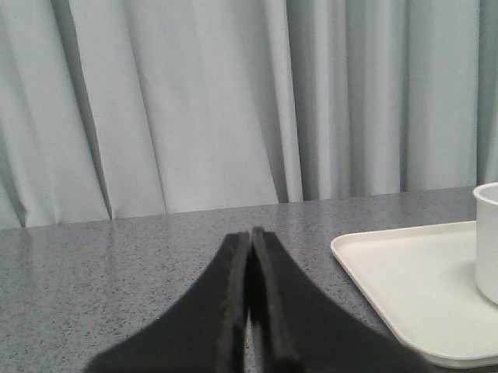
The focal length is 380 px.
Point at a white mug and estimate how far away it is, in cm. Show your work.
Pixel: (485, 193)
Endpoints: (485, 184), (485, 295)
Apparent size = 295 - 184 = 111 px
Actual size ≈ 9.3 cm
Depth = focal length × actual size / apparent size = 380 × 9.3 / 111 = 31.8 cm
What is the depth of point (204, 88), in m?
0.60
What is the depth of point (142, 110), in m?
0.60
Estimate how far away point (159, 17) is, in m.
0.60
